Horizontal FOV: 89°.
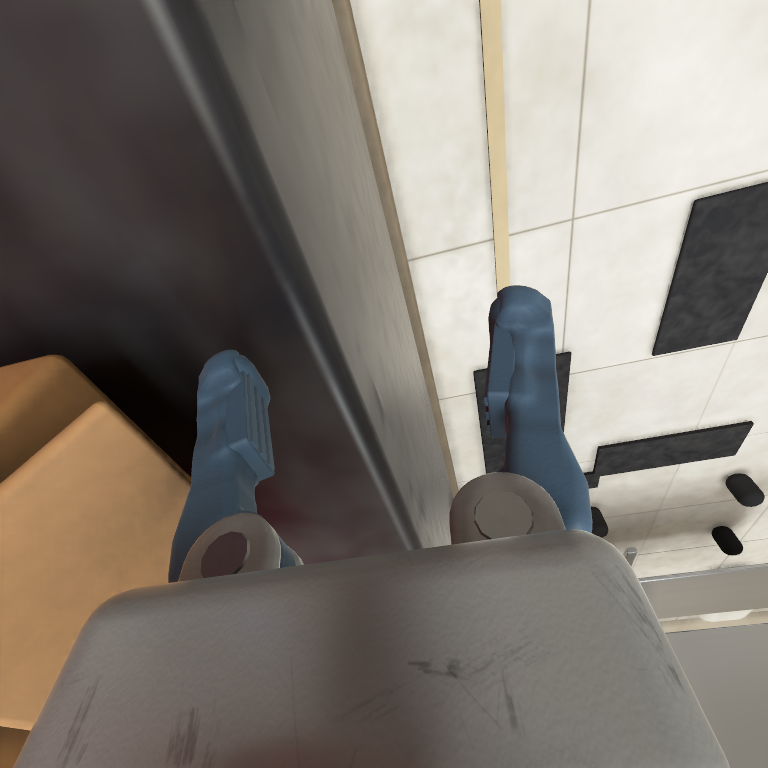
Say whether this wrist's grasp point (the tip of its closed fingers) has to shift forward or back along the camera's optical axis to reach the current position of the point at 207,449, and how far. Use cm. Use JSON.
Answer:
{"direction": "back", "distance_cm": 2.7}

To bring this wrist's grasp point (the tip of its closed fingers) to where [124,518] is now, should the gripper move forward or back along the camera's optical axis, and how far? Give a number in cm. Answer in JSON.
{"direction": "back", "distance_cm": 3.2}

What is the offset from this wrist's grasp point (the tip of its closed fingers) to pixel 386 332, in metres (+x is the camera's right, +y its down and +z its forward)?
(0.007, -0.054, 0.369)

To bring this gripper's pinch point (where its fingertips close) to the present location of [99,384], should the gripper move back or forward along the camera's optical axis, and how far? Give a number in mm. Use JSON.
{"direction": "forward", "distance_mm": 29}

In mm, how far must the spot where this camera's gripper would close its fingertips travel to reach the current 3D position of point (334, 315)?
36

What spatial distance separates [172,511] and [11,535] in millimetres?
33

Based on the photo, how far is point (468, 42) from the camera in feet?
2.676

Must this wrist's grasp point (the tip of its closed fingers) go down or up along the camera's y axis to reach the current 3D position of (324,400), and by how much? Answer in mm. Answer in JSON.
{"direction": "down", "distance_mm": 19}

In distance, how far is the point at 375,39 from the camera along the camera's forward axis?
31.83 inches

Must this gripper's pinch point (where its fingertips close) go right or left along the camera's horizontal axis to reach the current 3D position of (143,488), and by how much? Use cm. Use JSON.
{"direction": "left", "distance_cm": 5.4}

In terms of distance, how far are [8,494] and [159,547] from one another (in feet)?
0.122

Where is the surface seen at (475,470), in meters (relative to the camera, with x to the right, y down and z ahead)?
(0.442, 0.418, 1.862)

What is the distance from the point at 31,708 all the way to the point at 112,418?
59 mm

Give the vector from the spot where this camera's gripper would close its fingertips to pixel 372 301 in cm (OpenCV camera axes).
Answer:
(-0.8, -7.8, 29.8)

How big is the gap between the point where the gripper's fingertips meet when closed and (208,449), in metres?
0.055

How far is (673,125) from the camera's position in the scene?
92.6 cm

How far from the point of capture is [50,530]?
7.7 centimetres

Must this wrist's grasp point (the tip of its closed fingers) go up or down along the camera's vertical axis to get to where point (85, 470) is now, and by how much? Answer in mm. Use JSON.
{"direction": "down", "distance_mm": 30}

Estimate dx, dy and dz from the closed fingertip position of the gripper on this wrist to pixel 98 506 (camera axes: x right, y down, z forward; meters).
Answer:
(-0.059, 0.039, -0.038)

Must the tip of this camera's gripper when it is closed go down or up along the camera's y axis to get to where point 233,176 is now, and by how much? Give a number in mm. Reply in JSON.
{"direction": "up", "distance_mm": 44}
